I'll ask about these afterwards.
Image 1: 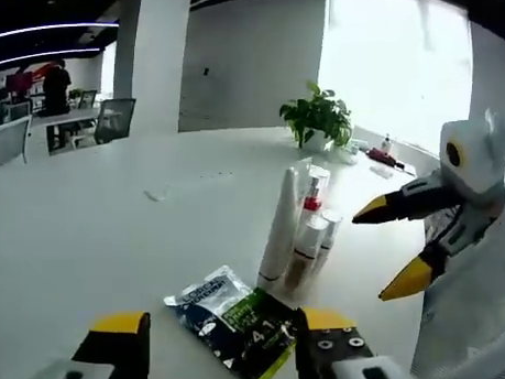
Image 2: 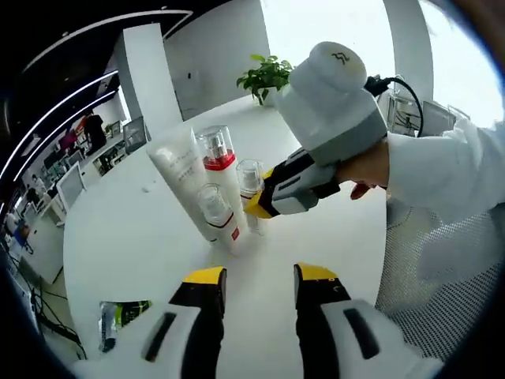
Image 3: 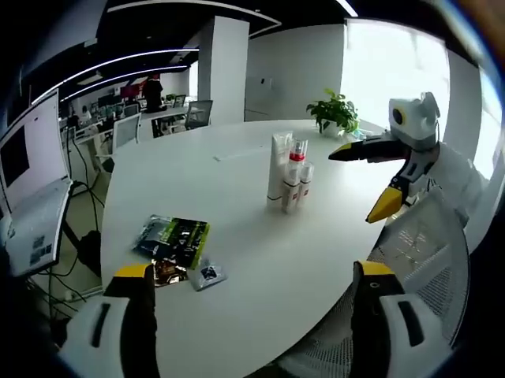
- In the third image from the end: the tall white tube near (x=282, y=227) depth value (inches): 9.9
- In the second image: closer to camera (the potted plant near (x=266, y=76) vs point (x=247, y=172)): point (x=247, y=172)
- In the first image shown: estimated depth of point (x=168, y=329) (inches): 8.6
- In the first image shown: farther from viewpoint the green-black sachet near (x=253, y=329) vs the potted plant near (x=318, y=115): potted plant
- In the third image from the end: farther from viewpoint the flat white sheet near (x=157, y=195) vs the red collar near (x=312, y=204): flat white sheet
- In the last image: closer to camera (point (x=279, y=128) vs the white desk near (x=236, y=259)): white desk near (x=236, y=259)
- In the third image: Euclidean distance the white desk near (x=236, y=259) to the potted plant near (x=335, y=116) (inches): 42.8
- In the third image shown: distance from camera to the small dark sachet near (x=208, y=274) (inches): 9.7
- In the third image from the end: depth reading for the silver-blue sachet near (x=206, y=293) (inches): 10.9
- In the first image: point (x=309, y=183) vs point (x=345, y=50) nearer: point (x=309, y=183)
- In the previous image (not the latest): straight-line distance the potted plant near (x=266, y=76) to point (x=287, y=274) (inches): 37.9
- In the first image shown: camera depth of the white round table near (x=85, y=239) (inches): 12.6
